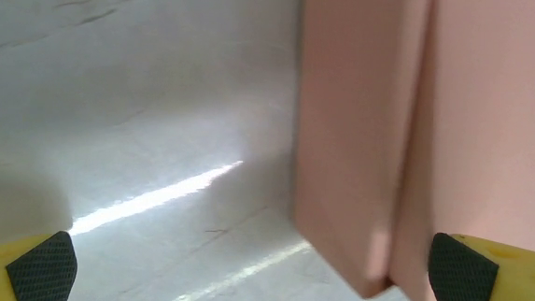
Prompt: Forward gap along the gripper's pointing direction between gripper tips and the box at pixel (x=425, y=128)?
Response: 1.2 cm

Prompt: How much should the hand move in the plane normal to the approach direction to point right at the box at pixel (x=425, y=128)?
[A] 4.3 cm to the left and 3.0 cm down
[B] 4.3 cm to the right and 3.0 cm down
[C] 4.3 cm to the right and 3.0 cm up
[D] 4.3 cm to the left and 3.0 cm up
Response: C

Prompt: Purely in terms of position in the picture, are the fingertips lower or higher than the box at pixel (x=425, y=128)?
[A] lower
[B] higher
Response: A

